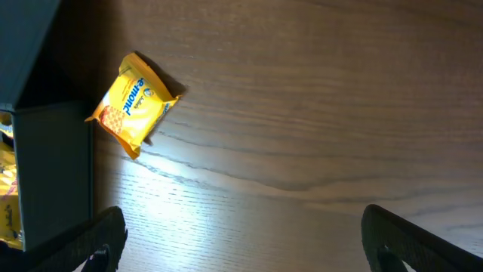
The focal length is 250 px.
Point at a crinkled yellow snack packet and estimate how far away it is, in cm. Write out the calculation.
Position in the image: (138, 100)
Endpoints: (112, 134), (154, 73)
Apparent span = sqrt((154 - 112)**2 + (134 - 73)**2) = 74 px
Physical span ~ 7.0 cm
Distance from the camera = focal length * physical span / apparent span = 250 * 7.0 / 74 = 23.6 cm
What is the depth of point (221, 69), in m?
0.230
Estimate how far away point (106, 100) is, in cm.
22.2
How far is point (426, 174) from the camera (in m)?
0.237
